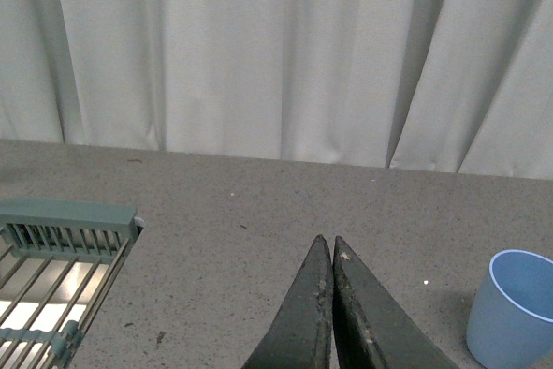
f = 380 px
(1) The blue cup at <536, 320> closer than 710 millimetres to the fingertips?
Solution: Yes
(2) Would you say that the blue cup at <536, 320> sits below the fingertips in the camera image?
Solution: Yes
